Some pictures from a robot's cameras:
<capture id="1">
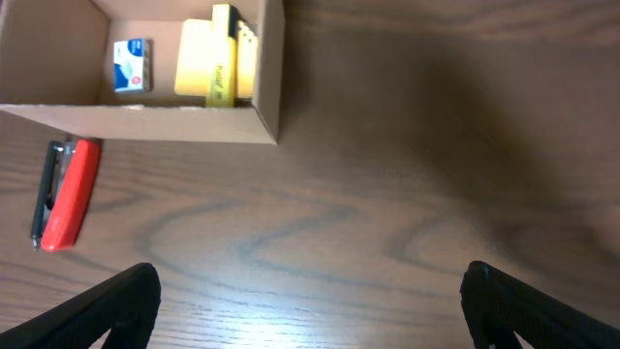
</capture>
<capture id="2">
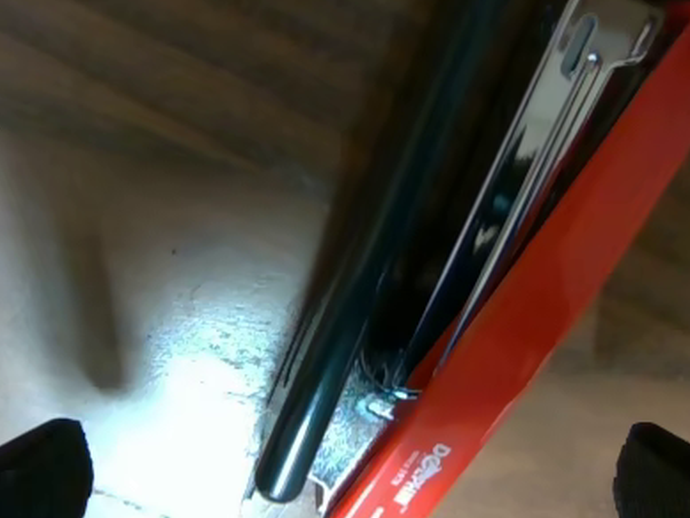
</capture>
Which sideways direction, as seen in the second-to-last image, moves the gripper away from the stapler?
Right.
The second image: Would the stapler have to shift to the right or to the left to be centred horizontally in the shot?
Left.
